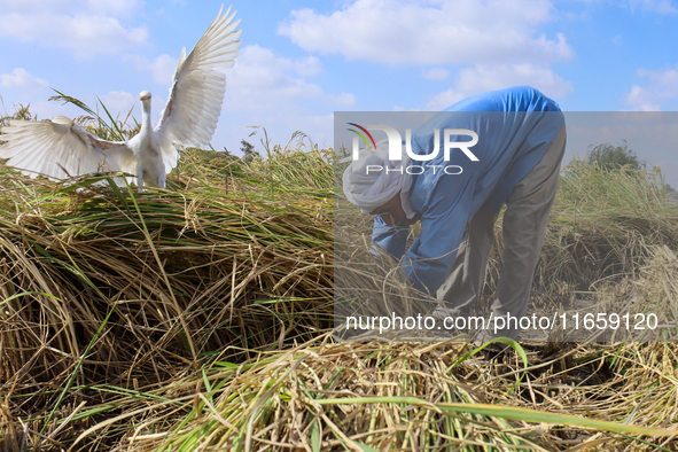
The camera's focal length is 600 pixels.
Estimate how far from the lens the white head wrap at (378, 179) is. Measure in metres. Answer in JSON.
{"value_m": 2.126}
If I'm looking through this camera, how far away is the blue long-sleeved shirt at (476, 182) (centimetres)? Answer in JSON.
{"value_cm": 221.5}
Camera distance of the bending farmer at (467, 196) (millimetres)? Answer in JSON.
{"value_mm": 2130}
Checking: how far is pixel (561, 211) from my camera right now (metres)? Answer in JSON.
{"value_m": 3.129}
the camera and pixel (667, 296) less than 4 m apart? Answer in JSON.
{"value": true}
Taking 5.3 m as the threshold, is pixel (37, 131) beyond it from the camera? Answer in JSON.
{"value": false}
